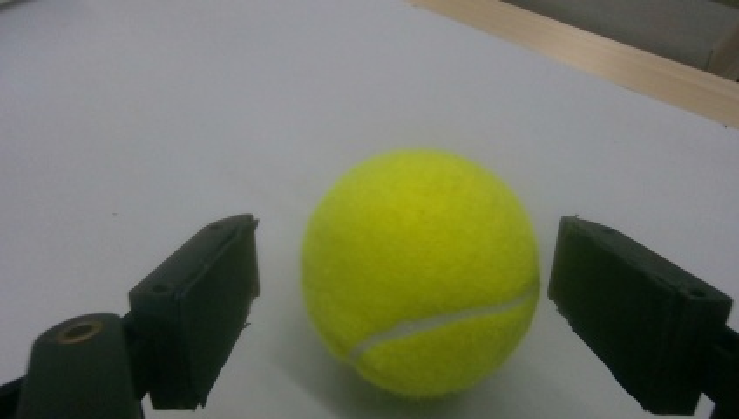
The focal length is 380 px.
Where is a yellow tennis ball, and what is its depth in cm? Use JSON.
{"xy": [422, 266], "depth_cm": 8.5}
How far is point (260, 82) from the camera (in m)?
0.21
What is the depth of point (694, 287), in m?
0.07
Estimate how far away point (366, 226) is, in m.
0.09
